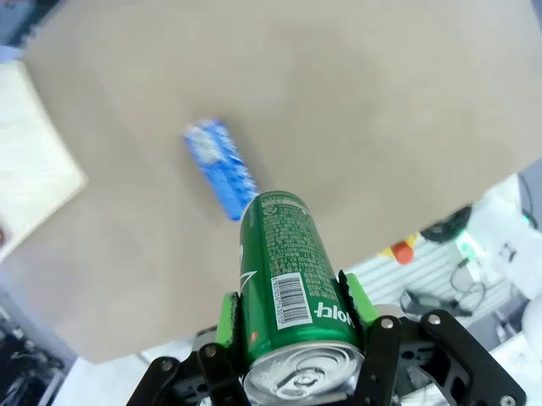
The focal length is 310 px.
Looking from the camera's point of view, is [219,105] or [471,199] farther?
[471,199]

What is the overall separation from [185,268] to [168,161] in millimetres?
184

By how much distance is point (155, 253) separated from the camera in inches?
19.04

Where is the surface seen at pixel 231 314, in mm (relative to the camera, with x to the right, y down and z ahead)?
(-18, 47, 129)

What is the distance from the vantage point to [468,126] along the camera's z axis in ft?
1.309

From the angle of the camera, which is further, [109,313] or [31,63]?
[109,313]

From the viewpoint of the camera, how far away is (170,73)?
0.368 meters

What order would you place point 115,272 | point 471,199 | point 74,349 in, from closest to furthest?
point 471,199 → point 115,272 → point 74,349

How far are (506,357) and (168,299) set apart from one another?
0.974 m

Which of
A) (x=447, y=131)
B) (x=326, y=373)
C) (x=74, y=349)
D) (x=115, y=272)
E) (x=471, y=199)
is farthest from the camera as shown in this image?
(x=74, y=349)

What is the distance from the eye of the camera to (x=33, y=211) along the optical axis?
1.464 ft

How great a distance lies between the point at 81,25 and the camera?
32.6cm

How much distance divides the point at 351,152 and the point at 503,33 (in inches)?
13.28

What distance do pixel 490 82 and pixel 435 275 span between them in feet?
1.557

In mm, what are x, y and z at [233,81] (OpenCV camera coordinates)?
(-51, -165, 376)

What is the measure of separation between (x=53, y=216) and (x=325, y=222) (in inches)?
18.60

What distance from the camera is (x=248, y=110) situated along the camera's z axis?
1.288ft

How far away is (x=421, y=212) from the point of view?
1.507 feet

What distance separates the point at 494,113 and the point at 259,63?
1.239 ft

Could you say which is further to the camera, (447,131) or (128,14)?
(447,131)

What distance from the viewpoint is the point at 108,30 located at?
33.4cm

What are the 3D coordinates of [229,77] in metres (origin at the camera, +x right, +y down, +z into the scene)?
(-0.055, -0.170, 0.374)

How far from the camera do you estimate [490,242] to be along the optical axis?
517mm
